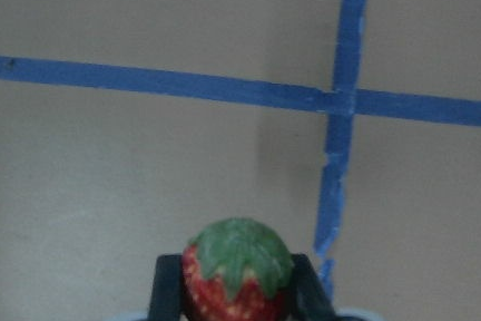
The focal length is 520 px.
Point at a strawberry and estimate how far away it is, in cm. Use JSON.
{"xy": [237, 265], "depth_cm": 13.1}
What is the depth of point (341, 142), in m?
0.20
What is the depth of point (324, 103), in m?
0.20
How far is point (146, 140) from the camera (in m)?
0.21
